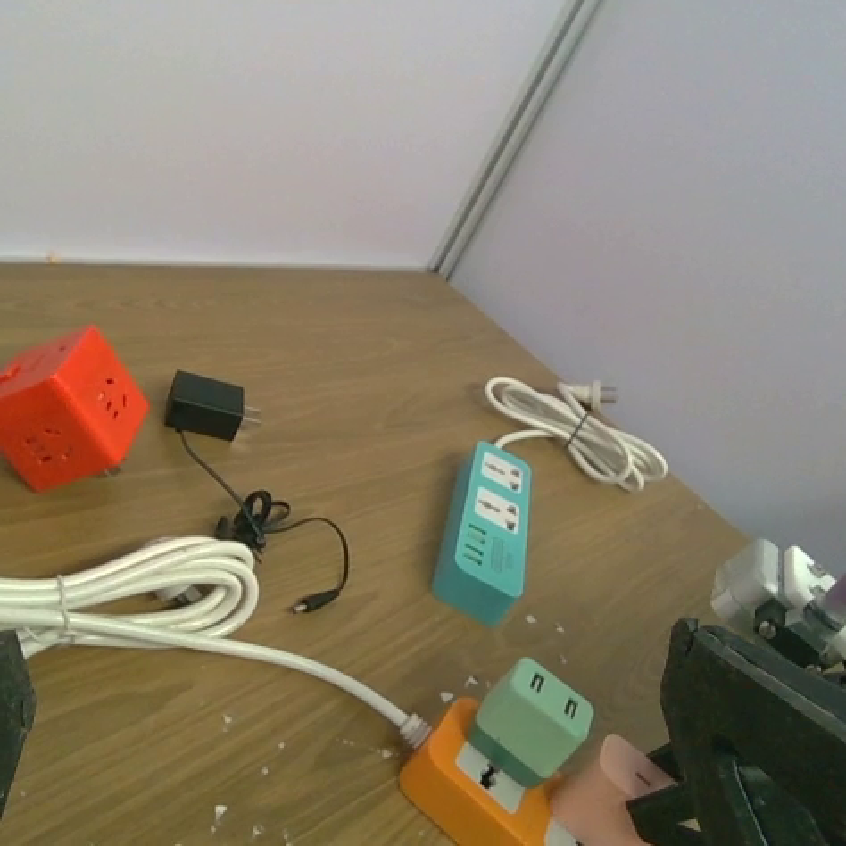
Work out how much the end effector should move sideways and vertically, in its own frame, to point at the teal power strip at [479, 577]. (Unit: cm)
8.5 to the right, then 19.9 down
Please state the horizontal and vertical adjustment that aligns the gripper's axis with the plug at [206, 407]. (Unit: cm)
8.9 to the left, then 11.7 down
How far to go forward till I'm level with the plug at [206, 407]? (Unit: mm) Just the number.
352
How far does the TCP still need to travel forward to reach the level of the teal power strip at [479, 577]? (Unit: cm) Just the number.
27.9
